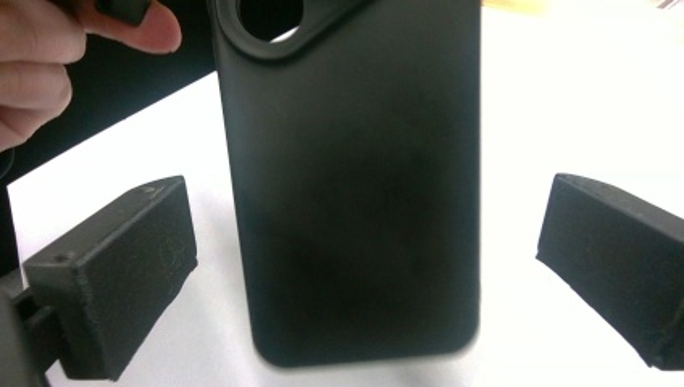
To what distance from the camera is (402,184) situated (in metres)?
0.084

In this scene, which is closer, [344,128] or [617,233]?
[617,233]

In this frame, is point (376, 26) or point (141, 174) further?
point (141, 174)

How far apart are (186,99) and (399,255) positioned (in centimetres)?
37.5

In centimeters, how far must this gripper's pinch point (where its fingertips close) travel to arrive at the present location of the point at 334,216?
3.0

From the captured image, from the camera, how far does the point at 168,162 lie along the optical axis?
0.317m

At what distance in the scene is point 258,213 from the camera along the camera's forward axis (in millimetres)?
85

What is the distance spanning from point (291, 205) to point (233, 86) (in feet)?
0.131

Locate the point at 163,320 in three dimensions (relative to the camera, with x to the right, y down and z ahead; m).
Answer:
(-0.108, 0.077, 0.211)

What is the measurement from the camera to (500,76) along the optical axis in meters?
0.300

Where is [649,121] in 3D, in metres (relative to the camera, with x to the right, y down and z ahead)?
(0.208, -0.048, 0.235)

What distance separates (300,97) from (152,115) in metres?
0.346

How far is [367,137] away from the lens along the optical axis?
0.095 meters

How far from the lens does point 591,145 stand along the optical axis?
23.1 cm

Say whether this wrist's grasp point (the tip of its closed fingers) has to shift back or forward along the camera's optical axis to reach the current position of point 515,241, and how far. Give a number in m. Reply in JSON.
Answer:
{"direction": "forward", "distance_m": 0.085}

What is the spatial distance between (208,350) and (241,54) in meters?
0.165

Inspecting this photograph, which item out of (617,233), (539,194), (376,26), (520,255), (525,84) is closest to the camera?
(617,233)

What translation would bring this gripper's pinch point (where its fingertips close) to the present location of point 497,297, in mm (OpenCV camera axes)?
(72, 47, 67)

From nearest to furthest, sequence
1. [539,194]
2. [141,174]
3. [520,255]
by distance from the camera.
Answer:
[520,255] < [539,194] < [141,174]

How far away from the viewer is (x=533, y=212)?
0.681 ft

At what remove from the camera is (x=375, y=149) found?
3.39 inches

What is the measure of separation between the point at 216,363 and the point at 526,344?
0.157 metres

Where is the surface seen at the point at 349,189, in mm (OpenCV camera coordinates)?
(2, -1, 84)

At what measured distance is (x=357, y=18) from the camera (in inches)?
3.75

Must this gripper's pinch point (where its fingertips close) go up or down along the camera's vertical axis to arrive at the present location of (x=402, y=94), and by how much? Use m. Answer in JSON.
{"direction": "up", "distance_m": 0.034}

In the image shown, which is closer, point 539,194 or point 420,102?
point 420,102

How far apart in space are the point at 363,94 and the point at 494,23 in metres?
0.339
